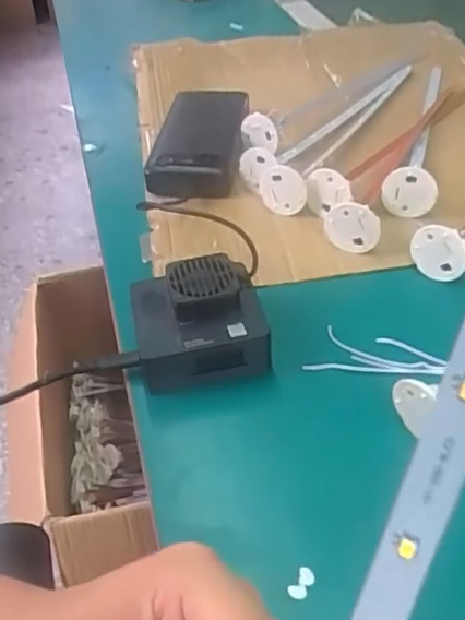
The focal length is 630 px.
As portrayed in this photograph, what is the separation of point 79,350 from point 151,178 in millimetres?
859

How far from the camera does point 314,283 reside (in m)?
0.435

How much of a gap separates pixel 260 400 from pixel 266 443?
0.026 meters

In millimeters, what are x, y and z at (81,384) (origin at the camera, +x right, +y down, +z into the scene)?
(-315, 156, 1286)

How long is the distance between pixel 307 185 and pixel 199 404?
0.196 m

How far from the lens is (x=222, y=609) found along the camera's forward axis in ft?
0.566

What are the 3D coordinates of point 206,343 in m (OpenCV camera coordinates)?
(-0.015, 0.019, 0.355)

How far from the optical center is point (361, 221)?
0.439 meters

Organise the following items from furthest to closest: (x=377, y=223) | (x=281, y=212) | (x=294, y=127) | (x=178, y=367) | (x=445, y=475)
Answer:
(x=294, y=127)
(x=281, y=212)
(x=377, y=223)
(x=178, y=367)
(x=445, y=475)

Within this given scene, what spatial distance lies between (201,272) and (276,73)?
1.298 ft

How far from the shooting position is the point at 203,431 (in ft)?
1.211

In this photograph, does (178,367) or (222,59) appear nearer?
(178,367)

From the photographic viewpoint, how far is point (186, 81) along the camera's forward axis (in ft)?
2.358

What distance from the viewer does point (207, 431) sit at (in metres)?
0.369

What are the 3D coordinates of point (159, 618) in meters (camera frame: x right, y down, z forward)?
(-0.021, 0.090, 0.180)

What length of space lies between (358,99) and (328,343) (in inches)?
13.56

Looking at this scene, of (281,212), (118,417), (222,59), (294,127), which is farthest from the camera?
(118,417)

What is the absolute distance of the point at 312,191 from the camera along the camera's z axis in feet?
1.563

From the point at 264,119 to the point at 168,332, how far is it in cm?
26.1

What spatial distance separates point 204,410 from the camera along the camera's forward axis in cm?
37.0

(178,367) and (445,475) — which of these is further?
(178,367)

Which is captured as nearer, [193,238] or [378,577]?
[378,577]

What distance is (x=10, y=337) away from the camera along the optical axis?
1.595 meters
